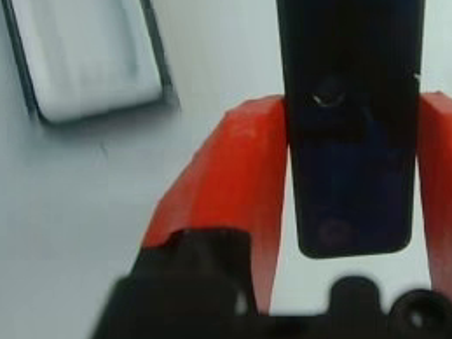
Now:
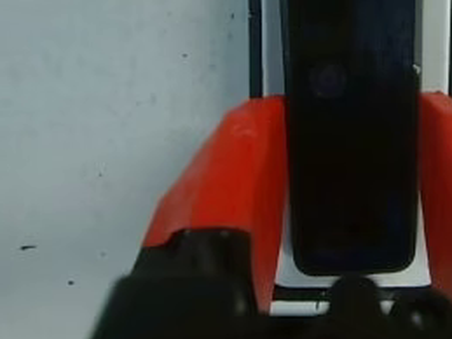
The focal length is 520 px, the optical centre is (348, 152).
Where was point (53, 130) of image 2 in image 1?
out of view
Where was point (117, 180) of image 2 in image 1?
out of view
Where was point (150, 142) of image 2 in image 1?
out of view
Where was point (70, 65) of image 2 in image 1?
out of view
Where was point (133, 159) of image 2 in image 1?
out of view
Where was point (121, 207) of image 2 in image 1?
out of view
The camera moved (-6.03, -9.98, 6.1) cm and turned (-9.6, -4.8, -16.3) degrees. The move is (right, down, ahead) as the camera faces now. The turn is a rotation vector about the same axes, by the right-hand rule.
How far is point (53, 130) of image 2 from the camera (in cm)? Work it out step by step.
Same point in image 1: out of view, so can't triangulate
Depth by eye: about 13.3 cm
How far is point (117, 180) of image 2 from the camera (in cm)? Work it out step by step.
Same point in image 1: out of view, so can't triangulate
Depth by eye: about 13.6 cm
